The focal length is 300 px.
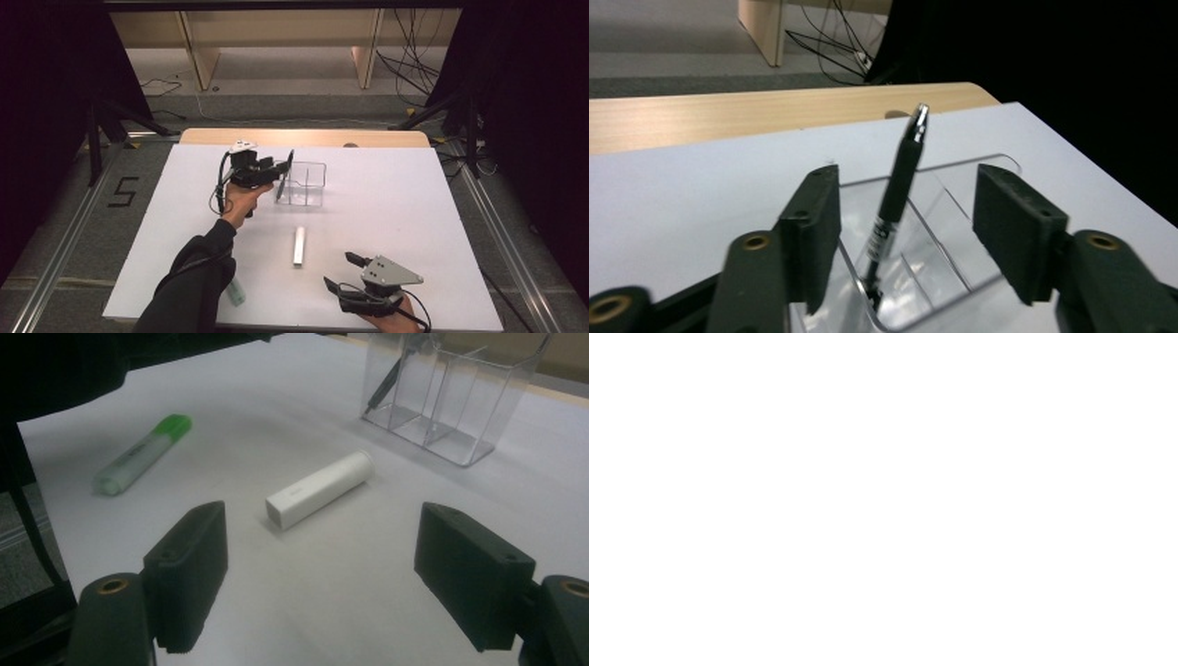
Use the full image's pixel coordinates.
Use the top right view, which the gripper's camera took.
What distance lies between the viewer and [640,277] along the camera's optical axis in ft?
0.559

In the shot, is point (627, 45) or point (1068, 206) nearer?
point (1068, 206)

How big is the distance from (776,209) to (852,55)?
1953 millimetres

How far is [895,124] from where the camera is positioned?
0.365 m

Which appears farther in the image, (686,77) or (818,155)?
(686,77)

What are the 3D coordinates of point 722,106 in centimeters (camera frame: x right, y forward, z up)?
(-17.5, 32.4, 6.6)

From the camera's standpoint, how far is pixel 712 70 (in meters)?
1.479

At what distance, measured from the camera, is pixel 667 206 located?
0.205m

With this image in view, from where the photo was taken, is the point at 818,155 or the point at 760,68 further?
the point at 760,68

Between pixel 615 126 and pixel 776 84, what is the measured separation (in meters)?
1.385

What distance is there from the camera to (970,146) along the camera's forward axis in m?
0.380

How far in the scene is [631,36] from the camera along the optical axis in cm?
147.4

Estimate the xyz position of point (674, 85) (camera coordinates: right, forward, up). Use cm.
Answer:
(-92.2, 132.1, 36.1)

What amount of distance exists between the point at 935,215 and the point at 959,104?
276 millimetres

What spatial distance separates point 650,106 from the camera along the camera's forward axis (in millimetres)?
294

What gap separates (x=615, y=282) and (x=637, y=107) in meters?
0.192

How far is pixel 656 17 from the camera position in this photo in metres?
1.663
